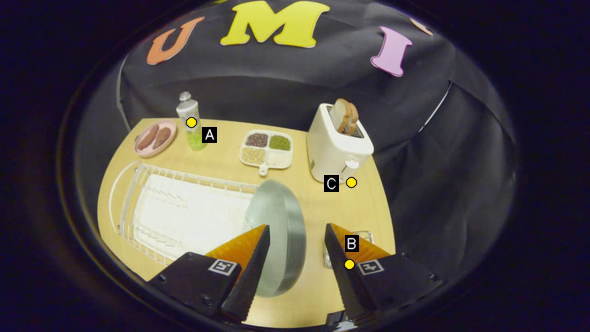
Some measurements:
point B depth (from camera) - 7 cm
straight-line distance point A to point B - 46 cm
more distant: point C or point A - point C
